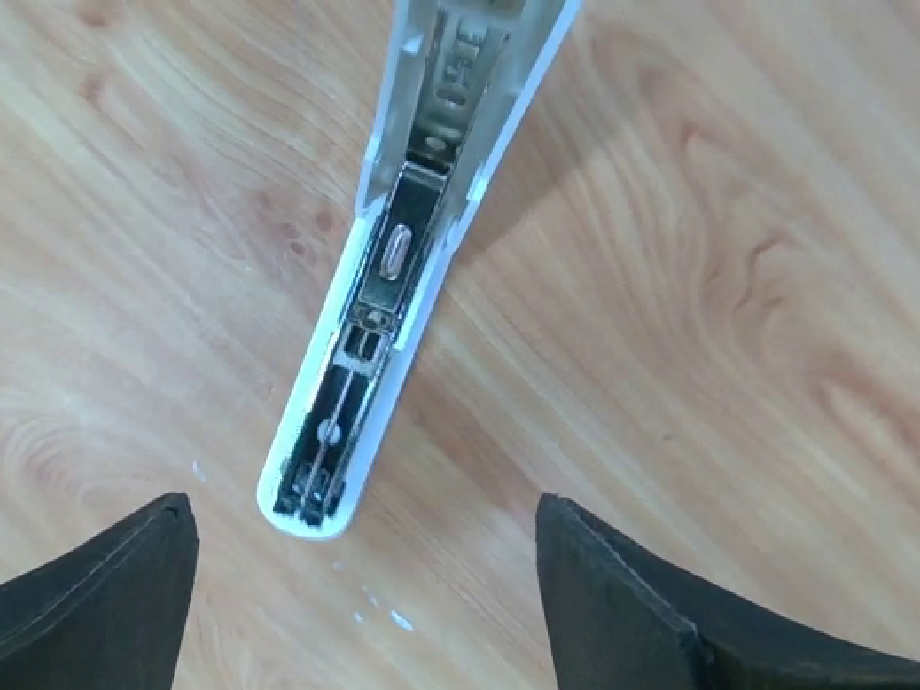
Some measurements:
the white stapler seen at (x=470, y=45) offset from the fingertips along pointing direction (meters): 0.05
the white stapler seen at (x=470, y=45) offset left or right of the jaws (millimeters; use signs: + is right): 24
